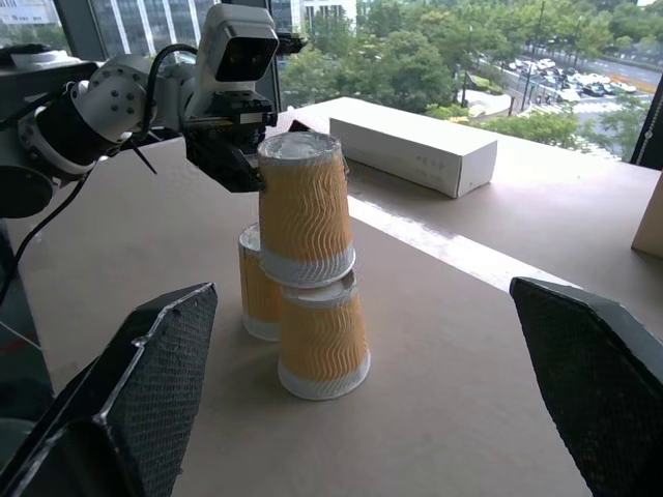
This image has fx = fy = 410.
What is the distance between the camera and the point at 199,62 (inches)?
11.7 inches

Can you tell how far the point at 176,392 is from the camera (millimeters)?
75 millimeters

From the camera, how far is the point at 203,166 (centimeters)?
27.9 centimeters

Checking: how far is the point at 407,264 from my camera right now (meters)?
0.431 meters

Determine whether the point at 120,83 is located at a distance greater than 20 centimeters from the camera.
yes

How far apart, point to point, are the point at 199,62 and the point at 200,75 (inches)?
0.4 inches

